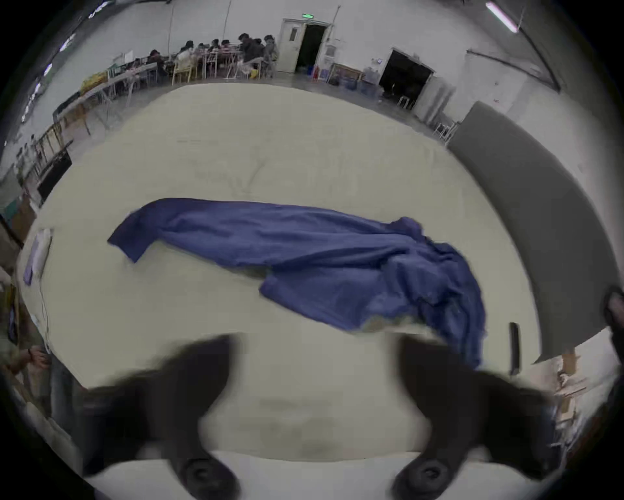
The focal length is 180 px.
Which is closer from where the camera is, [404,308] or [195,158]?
[404,308]

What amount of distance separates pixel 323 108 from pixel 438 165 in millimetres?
578

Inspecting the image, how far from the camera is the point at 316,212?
0.976ft

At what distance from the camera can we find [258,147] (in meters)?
0.384

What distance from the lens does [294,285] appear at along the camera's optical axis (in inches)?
8.91

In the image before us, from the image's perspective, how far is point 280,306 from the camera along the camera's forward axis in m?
0.213

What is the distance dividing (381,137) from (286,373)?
79.2 cm

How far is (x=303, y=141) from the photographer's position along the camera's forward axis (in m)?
0.441

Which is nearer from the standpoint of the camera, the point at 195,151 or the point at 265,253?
the point at 265,253

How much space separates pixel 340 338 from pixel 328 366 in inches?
1.48

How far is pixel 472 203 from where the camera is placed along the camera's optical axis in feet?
1.824

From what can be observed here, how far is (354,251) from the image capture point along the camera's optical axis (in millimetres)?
253

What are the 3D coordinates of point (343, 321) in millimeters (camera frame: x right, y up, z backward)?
(38, -87, -215)

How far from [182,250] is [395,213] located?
0.396 m

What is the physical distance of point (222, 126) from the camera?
41.9cm

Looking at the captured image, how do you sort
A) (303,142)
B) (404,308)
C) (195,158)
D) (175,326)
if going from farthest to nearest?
(303,142) → (195,158) → (404,308) → (175,326)

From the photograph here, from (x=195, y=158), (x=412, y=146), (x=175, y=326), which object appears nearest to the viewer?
(x=175, y=326)

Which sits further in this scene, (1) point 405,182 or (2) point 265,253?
(1) point 405,182

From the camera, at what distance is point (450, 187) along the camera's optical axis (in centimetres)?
55.7

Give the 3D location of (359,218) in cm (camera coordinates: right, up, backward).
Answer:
(7.9, 5.4, -30.2)

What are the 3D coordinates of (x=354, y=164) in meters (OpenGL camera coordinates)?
(0.108, 0.219, -0.433)

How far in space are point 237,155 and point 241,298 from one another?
314mm

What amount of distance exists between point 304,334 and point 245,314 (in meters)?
0.072
